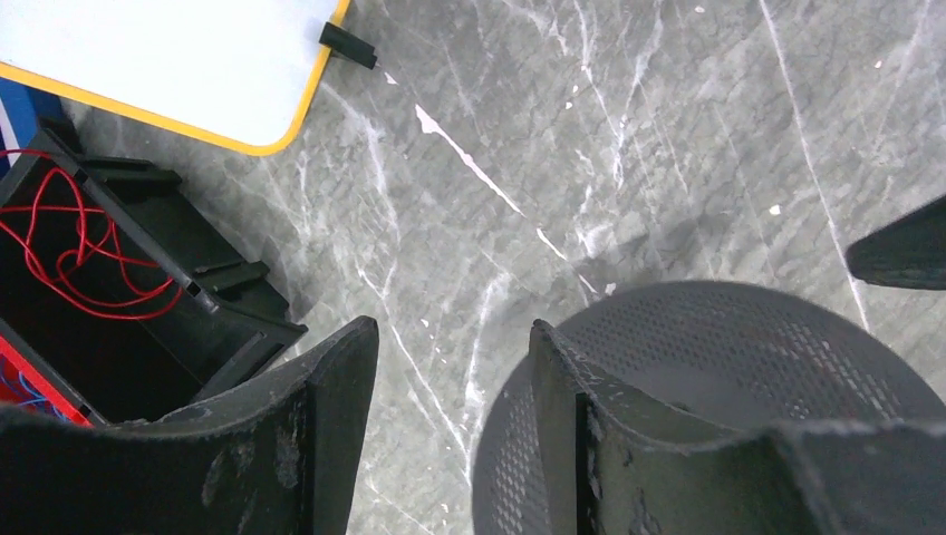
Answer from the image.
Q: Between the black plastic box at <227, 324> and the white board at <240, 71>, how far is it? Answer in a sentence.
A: A straight line from the white board at <240, 71> to the black plastic box at <227, 324> would be 18.5 centimeters long.
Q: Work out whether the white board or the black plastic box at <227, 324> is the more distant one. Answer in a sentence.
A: Between the white board and the black plastic box at <227, 324>, the greater distance from the camera belongs to the black plastic box.
